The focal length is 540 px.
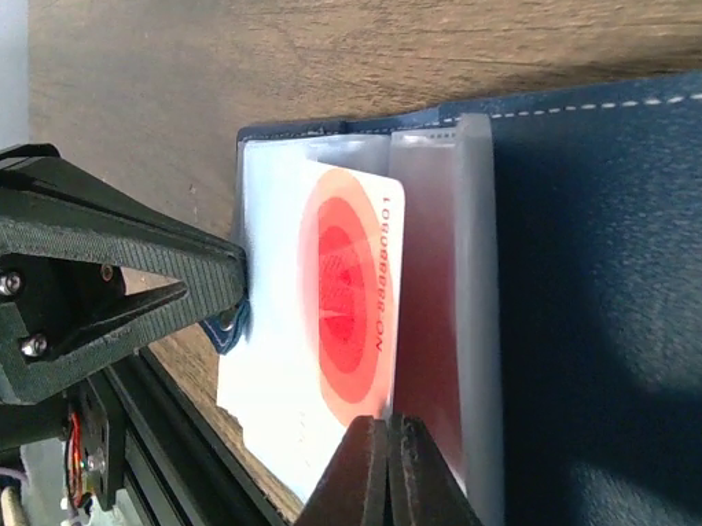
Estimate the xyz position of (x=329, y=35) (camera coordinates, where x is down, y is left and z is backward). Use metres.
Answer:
(-0.062, 0.006, -0.144)

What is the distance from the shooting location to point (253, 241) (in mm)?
161

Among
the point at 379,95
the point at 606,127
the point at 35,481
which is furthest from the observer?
the point at 35,481

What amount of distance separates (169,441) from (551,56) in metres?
0.255

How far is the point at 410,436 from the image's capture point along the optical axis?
0.272 feet

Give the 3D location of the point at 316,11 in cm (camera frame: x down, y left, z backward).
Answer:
(-7.0, 0.9, -14.8)

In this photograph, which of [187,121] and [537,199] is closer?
[537,199]

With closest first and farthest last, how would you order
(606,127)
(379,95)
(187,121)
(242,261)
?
(606,127) → (379,95) → (242,261) → (187,121)

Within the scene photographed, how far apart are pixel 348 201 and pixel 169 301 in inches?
3.03

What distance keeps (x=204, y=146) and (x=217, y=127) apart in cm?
1.5

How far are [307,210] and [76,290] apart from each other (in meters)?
0.096

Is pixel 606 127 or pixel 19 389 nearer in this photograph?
pixel 606 127

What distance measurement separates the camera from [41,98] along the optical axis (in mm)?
475

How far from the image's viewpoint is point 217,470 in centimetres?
25.4

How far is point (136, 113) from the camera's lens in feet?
0.907

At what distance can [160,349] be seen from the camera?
267 mm

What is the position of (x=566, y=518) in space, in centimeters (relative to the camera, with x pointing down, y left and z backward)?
(4.3, -3.6, -8.7)

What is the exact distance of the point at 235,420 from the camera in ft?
0.670

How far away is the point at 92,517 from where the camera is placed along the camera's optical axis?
0.378 m

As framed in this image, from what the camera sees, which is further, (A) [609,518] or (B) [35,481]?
(B) [35,481]

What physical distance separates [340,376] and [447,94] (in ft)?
0.214

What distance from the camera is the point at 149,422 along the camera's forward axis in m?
0.290

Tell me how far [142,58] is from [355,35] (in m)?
0.170
